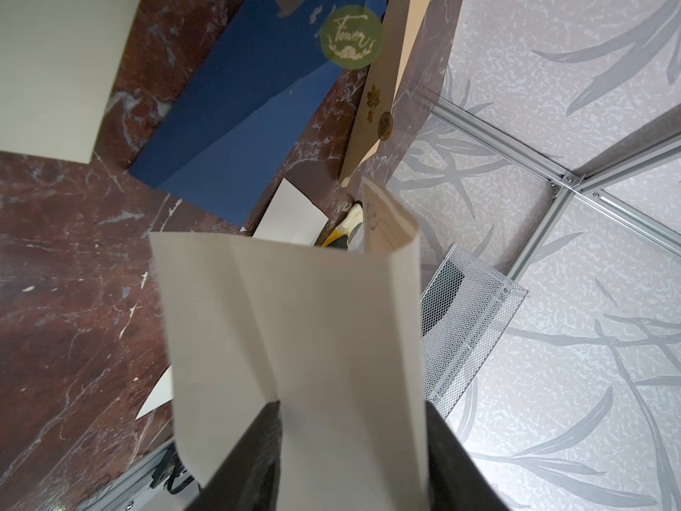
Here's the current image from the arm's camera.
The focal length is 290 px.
Measured from the camera, the paper at (292,222) is 326 millimetres away.
The fingertips would draw level with the tan kraft envelope at (397,18) after a forward move of 247 millimetres.
The gripper is lined up with the tan kraft envelope at (397,18) once it moves 43 millimetres right and 147 millimetres up.
